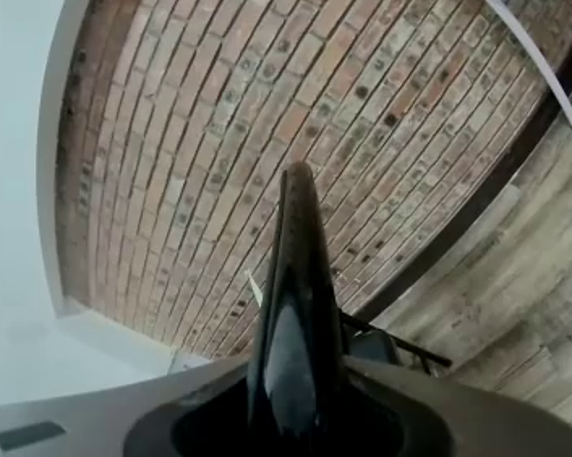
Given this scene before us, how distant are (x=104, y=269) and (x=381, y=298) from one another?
3.992 feet

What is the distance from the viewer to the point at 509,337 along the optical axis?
46.5 cm

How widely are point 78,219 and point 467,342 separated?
1.445 m

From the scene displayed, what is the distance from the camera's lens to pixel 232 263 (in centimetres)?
88.9

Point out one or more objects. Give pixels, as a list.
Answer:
- backrest (370, 345)

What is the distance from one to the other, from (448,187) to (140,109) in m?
0.978

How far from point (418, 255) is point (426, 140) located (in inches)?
16.29

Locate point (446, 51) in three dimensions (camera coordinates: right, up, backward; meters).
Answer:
(0.425, 0.480, -0.499)

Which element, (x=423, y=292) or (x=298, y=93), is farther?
(x=423, y=292)

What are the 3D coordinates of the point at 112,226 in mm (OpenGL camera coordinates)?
(-669, 11, -837)

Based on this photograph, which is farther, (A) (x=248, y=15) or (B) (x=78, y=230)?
(B) (x=78, y=230)

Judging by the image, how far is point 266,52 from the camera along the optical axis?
0.546m

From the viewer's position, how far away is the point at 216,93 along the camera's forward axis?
603 mm

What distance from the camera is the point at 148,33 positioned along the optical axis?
0.517 meters

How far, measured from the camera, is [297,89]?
59.1 cm

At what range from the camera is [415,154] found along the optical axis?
2.145ft

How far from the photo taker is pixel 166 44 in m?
0.535

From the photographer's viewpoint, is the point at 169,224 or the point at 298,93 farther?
the point at 169,224
